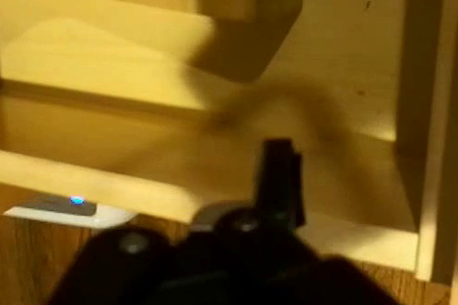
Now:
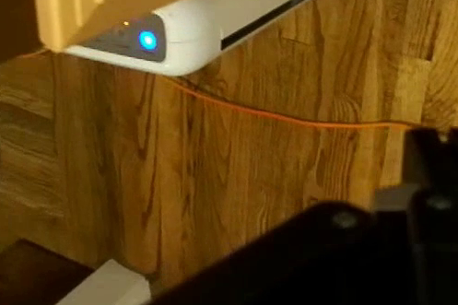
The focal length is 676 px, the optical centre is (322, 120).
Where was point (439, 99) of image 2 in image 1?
hidden
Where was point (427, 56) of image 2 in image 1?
hidden
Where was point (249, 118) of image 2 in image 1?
hidden
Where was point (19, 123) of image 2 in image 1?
out of view
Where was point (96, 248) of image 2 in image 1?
out of view
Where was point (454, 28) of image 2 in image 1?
hidden
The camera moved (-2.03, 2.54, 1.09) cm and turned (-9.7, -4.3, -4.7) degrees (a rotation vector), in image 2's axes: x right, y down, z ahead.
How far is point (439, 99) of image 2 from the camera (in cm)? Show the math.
In image 1: hidden, so can't triangulate
Depth ≈ 118.3 cm
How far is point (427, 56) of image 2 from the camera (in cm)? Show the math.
In image 1: hidden, so can't triangulate
Depth ≈ 116.1 cm
